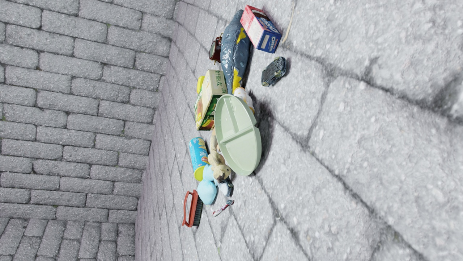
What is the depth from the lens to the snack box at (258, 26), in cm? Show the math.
Opposite edges: (244, 9), (275, 50)
Physical size parallel to the image plane ≈ 14.6 cm
Size in pixels = sqrt((275 - 244)^2 + (50 - 9)^2) = 51 px
Focal length ≈ 330 px
Distance from the camera = focal length * physical size / size in pixels = 330 * 14.6 / 51 = 94.5 cm
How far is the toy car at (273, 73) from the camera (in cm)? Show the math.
Opposite edges: (285, 60), (261, 85)
Physical size parallel to the image plane ≈ 8.6 cm
Size in pixels = sqrt((285 - 261)^2 + (85 - 60)^2) = 35 px
Distance from the camera = focal length * physical size / size in pixels = 330 * 8.6 / 35 = 81.1 cm
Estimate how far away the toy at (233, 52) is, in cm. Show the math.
Opposite edges: (237, 11), (231, 93)
Physical size parallel to the image plane ≈ 26.7 cm
Size in pixels = sqrt((237 - 231)^2 + (93 - 11)^2) = 82 px
Distance from the camera = focal length * physical size / size in pixels = 330 * 26.7 / 82 = 107.5 cm
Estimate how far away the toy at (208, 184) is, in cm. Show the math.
Opposite edges: (211, 165), (200, 198)
Physical size parallel to the image plane ≈ 12.3 cm
Size in pixels = sqrt((211 - 200)^2 + (198 - 165)^2) = 35 px
Distance from the camera = focal length * physical size / size in pixels = 330 * 12.3 / 35 = 116.0 cm
